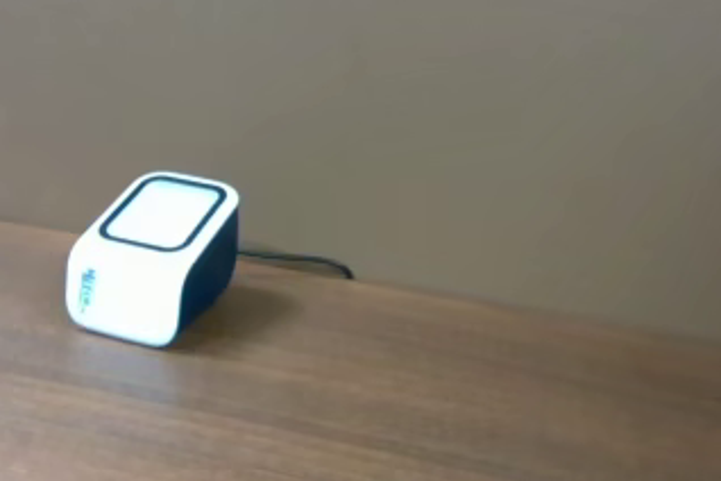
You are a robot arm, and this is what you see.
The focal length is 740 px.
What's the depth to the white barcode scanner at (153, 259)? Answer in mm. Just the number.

495

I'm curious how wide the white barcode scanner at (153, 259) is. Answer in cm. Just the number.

10.9

